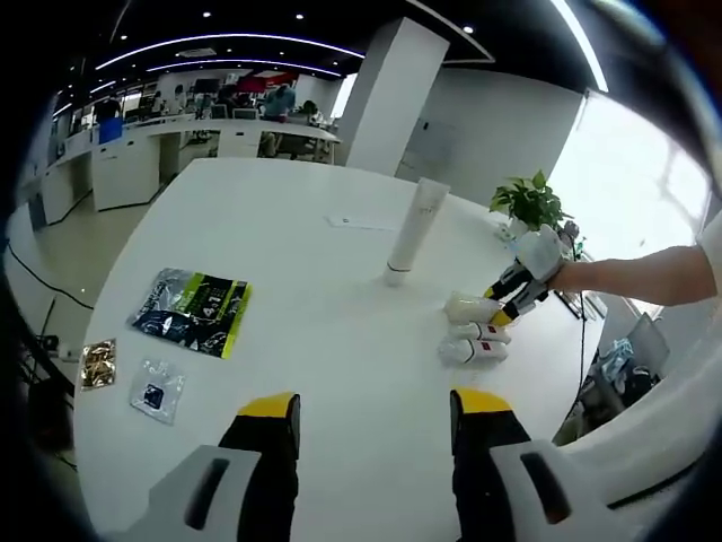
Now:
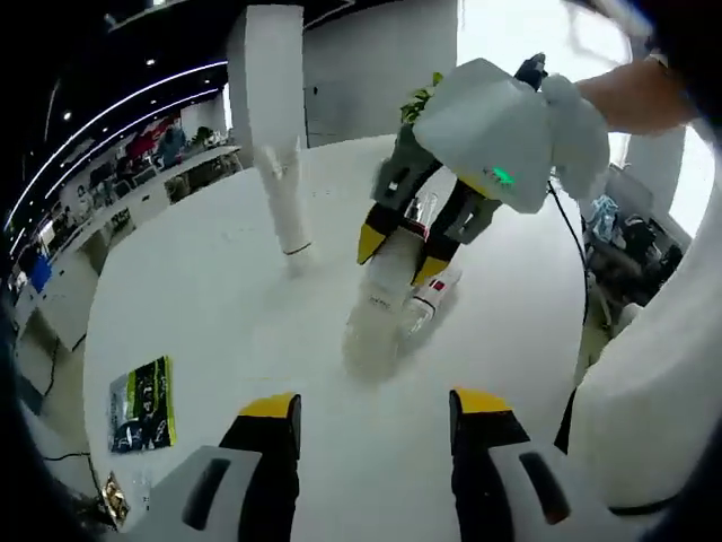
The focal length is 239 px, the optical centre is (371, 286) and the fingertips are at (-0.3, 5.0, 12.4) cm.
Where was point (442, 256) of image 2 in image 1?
[509, 315]
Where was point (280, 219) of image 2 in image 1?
[404, 242]
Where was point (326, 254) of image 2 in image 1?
[413, 284]
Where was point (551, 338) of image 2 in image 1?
[540, 418]
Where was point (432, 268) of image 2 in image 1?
[501, 319]
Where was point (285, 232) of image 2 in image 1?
[401, 252]
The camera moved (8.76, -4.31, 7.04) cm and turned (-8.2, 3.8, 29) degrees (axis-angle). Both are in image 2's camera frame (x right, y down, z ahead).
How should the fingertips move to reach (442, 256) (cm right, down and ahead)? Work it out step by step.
In image 1: (509, 315)
Lens distortion: too large to triangulate
Depth by eye: about 21.3 cm
Right of the camera: about 6.5 cm
Down from the camera: about -2.7 cm
Offset = (right, down, depth) - fingertips = (6.5, -2.7, 21.3) - (-0.3, 5.0, 12.4) = (6.8, -7.7, 8.9) cm
Would closing now pinch that exact spot? no
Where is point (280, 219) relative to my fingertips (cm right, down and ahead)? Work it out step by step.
In image 1: (404, 242)
Lens distortion: too large to triangulate
Depth by eye: about 26.8 cm
Right of the camera: about -11.1 cm
Down from the camera: about -8.1 cm
Offset = (right, down, depth) - fingertips = (-11.1, -8.1, 26.8) - (-0.3, 5.0, 12.4) = (-10.8, -13.1, 14.4) cm
Would closing now pinch that exact spot? no
